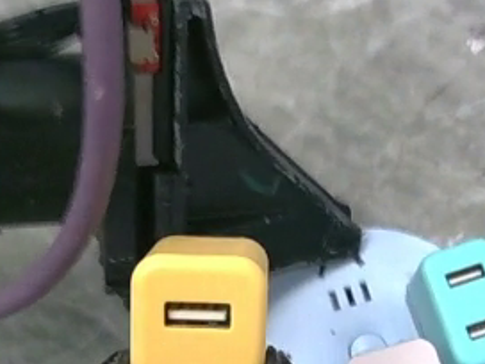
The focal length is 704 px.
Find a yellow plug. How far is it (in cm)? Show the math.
Position in the image: (198, 341)
Opposite edges: (130, 345), (264, 349)
Size in pixels = √((264 − 130)² + (349 − 345)²) = 134 px
Real size ≈ 2.5 cm
Depth = focal length × real size / size in pixels = 704 × 2.5 / 134 = 13.1 cm
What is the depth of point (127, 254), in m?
0.219
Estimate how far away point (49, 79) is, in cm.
19.9
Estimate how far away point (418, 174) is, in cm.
31.5
